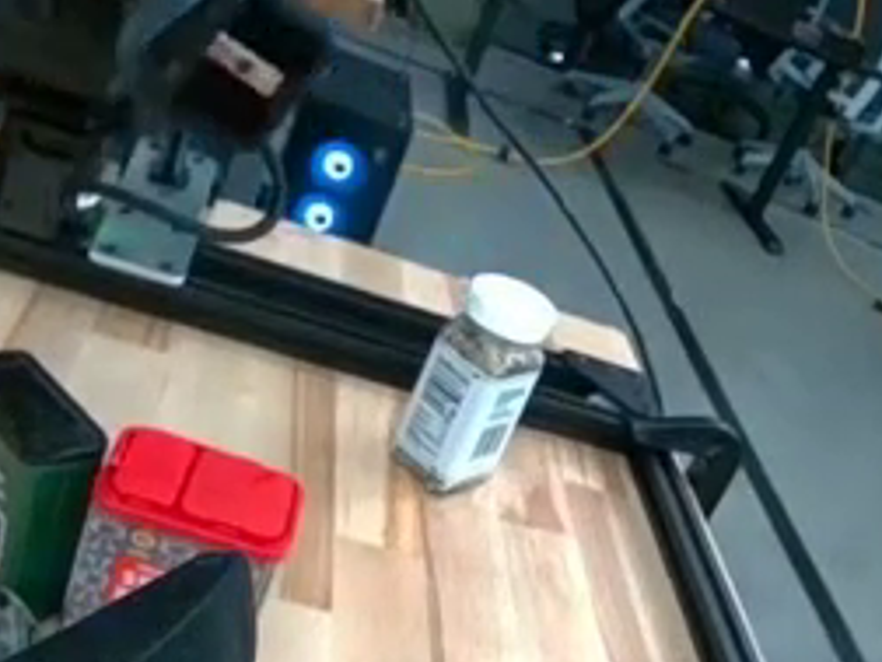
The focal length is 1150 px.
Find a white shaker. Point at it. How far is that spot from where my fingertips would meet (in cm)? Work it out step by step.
Where the fingertips would meet: at (640, 612), depth ~ 10.9 cm
White shaker: at (474, 376), depth ~ 55.4 cm
Ahead = object depth - fingertip depth = 55.4 - 10.9 = 44.5 cm
Right of the fingertips ~ -3.7 cm
Down from the fingertips ~ -3.8 cm
Total distance = sqrt(ahead**2 + right**2 + down**2) = sqrt(44.5**2 + (-3.7)**2 + (-3.8)**2) = 44.8 cm
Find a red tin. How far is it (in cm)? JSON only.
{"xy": [194, 499], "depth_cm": 37.2}
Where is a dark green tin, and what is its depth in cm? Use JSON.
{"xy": [1, 478], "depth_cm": 37.0}
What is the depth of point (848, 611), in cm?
247.9
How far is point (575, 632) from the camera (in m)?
0.535
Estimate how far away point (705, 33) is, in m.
4.814
